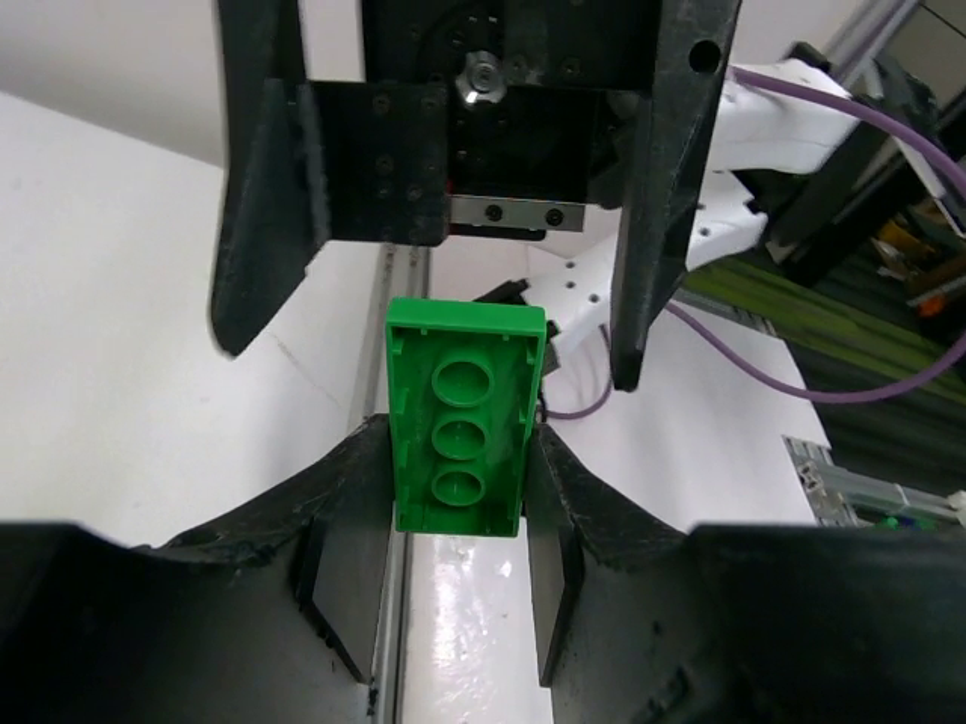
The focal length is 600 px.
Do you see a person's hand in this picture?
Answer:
No, no hand is visible.
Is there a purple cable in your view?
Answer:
Yes, a purple cable curves across the right side of the view.
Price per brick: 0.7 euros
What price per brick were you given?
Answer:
0.7 euros
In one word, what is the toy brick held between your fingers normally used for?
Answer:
Building
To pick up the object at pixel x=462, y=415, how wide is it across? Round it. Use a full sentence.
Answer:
The object at pixel x=462, y=415 is roughly 3 cm across.
